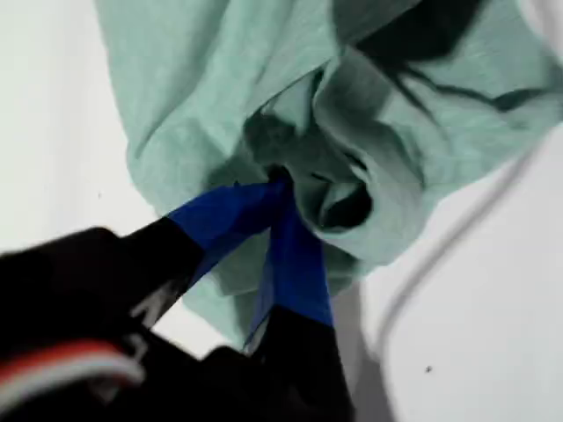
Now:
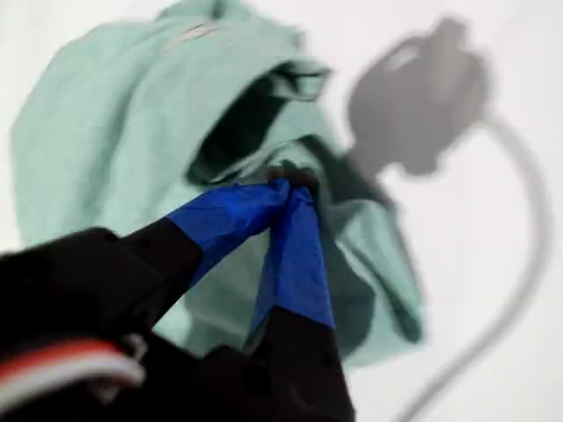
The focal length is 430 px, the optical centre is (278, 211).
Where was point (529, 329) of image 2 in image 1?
out of view
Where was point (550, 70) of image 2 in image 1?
out of view
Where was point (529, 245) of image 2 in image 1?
out of view
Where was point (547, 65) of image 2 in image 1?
out of view
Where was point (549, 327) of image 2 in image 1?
out of view
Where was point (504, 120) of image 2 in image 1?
out of view
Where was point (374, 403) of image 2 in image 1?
[486, 326]
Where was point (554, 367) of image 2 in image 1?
out of view
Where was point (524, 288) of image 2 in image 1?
out of view
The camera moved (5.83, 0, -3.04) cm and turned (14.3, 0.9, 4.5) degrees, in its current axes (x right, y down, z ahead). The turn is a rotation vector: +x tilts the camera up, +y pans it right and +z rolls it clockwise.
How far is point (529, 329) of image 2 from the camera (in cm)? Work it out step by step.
In image 1: out of view, so can't triangulate
Depth by eye ≈ 21.7 cm
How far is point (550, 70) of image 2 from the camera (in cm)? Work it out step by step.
In image 1: out of view, so can't triangulate
Depth by eye ≈ 21.4 cm
